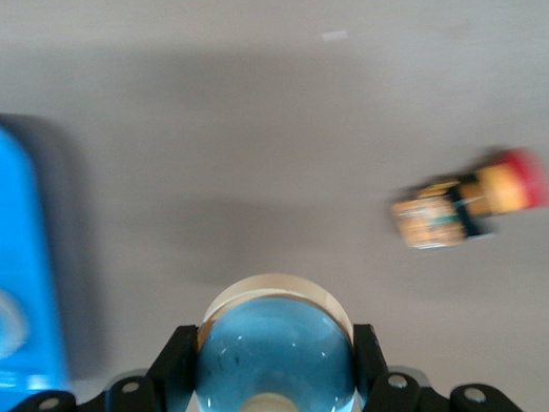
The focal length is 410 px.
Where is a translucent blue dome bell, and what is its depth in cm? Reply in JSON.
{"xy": [276, 371], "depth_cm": 13.1}
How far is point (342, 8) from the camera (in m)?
0.232
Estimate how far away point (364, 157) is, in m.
0.258
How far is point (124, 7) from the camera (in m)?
0.242
